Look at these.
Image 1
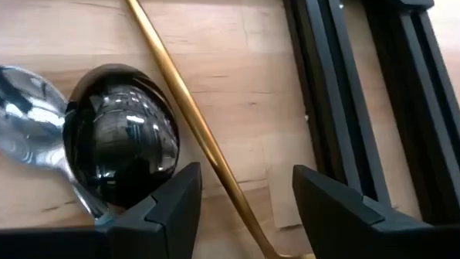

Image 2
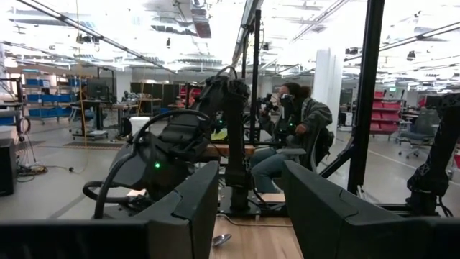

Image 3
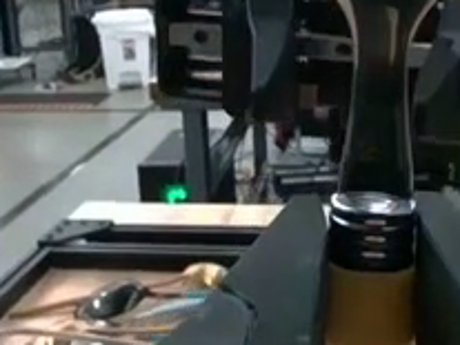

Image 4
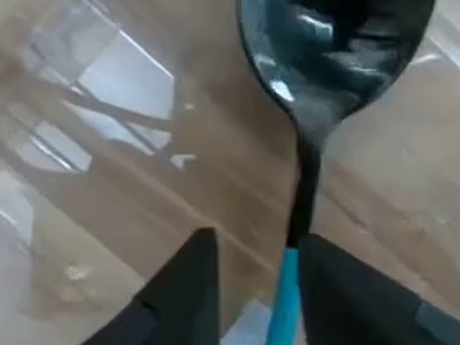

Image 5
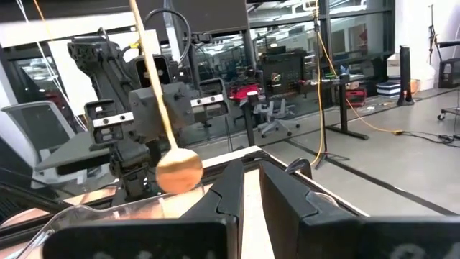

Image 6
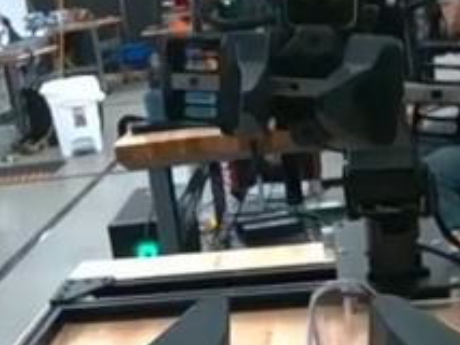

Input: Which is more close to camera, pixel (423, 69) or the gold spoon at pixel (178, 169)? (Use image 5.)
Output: Going with the gold spoon at pixel (178, 169).
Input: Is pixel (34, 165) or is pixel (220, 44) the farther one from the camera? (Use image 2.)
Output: That would be pixel (220, 44).
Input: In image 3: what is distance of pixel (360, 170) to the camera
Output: I'd say 0.099 metres.
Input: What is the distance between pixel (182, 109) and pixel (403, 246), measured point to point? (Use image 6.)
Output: Around 0.354 metres, point to point.
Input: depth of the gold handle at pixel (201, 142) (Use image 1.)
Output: Its depth is about 0.108 metres.
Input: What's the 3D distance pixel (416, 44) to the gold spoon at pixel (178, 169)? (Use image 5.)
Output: About 5.610 metres apart.
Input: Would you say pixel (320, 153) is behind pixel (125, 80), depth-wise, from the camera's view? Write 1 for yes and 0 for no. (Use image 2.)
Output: 0
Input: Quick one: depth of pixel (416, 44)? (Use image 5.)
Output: Roughly 4.326 metres from the viewpoint.
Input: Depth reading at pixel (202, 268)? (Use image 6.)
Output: 0.838 metres or so.
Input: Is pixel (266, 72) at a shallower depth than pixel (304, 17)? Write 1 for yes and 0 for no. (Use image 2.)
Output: 0
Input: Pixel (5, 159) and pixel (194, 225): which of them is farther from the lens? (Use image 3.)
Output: Pixel (5, 159) is farther.
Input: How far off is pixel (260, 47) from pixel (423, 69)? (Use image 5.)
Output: ~3.249 metres
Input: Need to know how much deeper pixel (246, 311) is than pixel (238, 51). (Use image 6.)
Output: Around 0.338 metres, I think.
